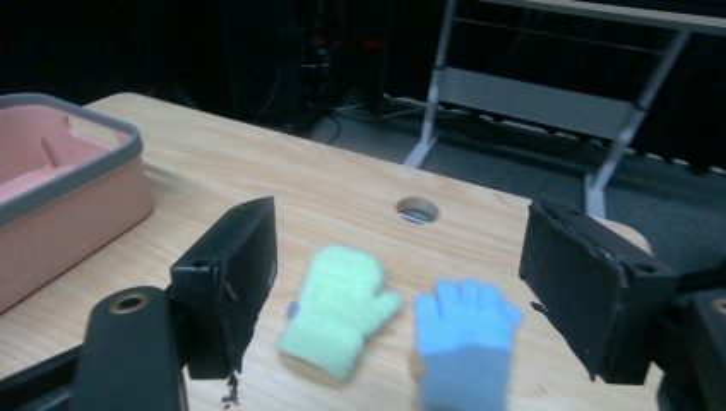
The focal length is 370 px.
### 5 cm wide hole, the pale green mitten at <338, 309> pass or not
no

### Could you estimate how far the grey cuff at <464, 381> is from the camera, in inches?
about 10.1 in

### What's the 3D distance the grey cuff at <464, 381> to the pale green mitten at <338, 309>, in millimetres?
about 105 mm

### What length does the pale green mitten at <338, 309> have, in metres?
about 0.103 m

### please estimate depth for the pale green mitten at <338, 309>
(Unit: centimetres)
about 29.3 cm

